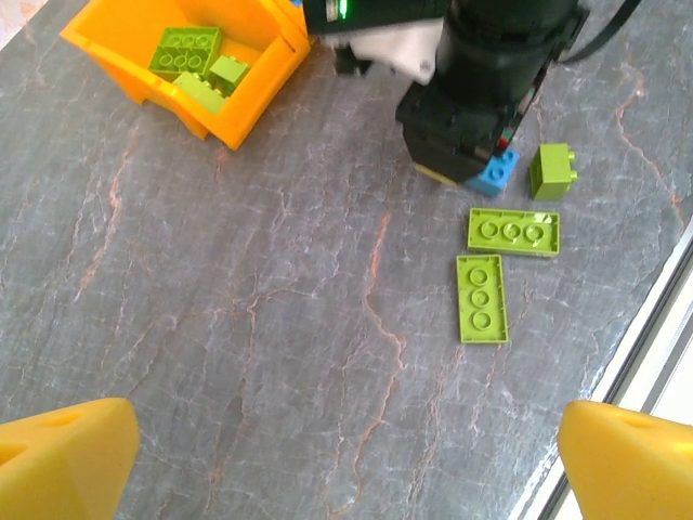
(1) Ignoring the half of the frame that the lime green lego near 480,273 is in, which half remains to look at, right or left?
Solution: left
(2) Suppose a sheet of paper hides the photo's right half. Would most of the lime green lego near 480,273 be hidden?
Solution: yes
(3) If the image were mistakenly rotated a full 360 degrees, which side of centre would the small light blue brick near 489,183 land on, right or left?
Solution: right
